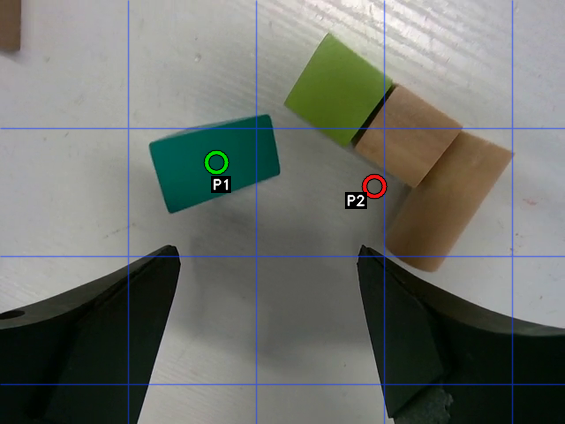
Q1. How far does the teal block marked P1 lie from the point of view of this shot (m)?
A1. 0.130 m

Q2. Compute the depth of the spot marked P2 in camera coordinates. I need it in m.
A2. 0.143 m

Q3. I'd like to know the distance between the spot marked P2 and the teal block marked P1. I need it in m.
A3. 0.064 m

